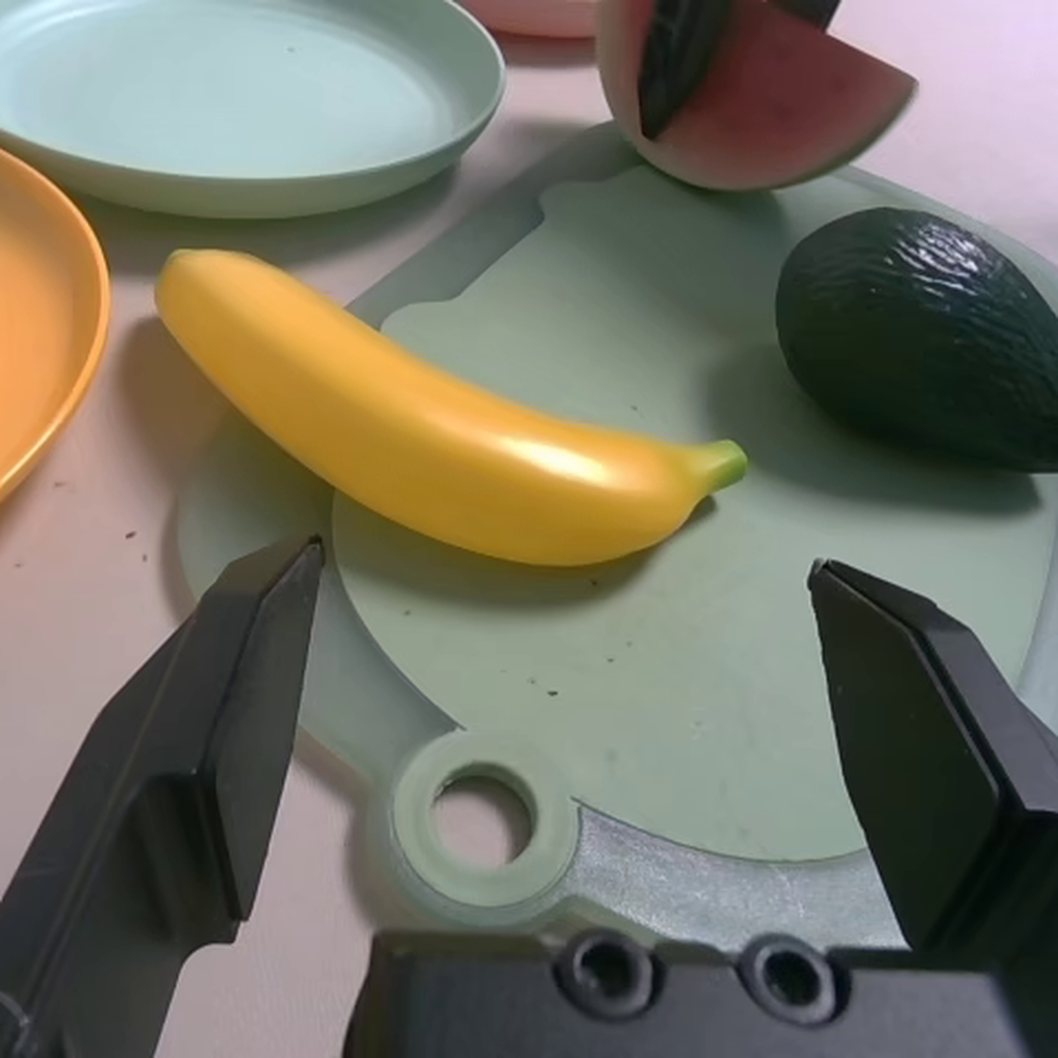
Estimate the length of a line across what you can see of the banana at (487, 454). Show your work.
Physical size ≈ 12.7 cm
Opposite edges: (171, 332), (679, 528)
Size in the image = √((679 − 171)² + (528 − 332)²) = 544 px
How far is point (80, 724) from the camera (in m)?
0.16
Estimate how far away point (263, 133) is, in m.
0.30
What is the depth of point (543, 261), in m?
0.28
